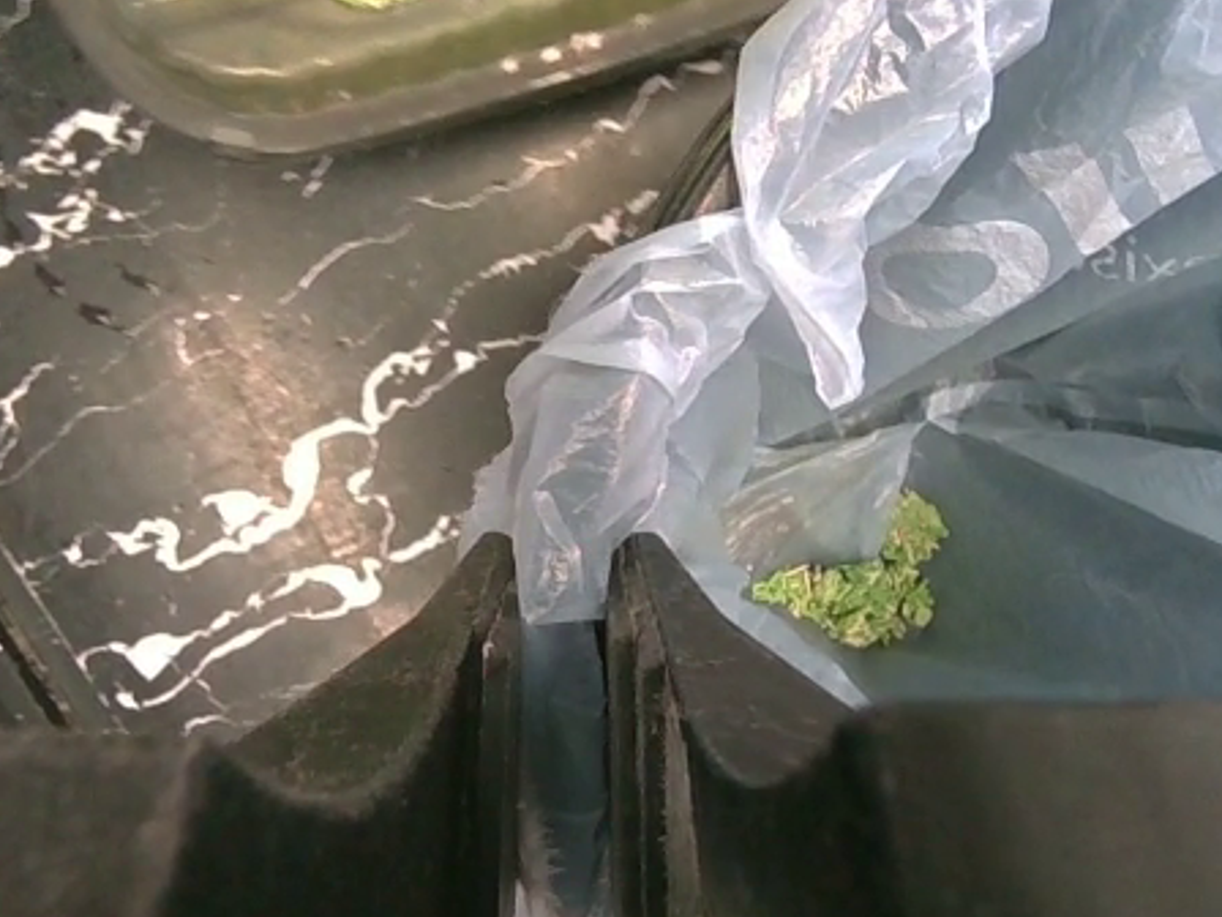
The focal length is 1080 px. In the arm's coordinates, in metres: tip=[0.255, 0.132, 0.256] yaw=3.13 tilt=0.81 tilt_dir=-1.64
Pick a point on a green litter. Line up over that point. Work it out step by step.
Green litter: pixel (874, 604)
Where the gripper would land: (510, 414)
Error right in the picture ~ 0.127 m
Error up in the picture ~ -0.065 m
Picture right, in the arm's axes = (cos(yaw), sin(yaw)) = (cos(3.13), sin(3.13)) = (-1.000, 0.012)
Picture up, in the arm's axes = (-sin(yaw), cos(yaw)) = (-0.012, -1.000)
Move = error right * picture right + error up * picture up = 0.127 * (-1.000, 0.012) + (-0.065) * (-0.012, -1.000) = (-0.126, 0.067) m
Target = tip + move = (0.255, 0.132) + (-0.126, 0.067) = (0.129, 0.199) m
Length of the move = sqrt((-0.126)**2 + 0.067**2) = 0.143 m
Lined up before the move (within 0.02 m)? 0.143 >= 0.02, so no
